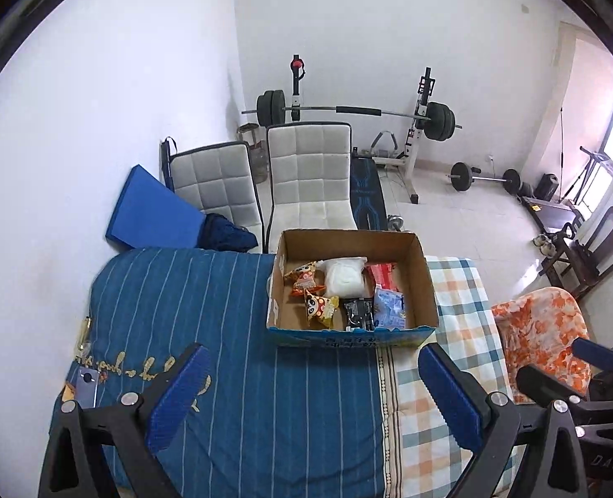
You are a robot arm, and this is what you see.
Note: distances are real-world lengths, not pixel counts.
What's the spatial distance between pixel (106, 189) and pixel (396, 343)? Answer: 91.8 cm
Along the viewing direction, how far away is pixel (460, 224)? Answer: 172.8 cm
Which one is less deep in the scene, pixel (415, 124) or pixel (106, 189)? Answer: pixel (106, 189)
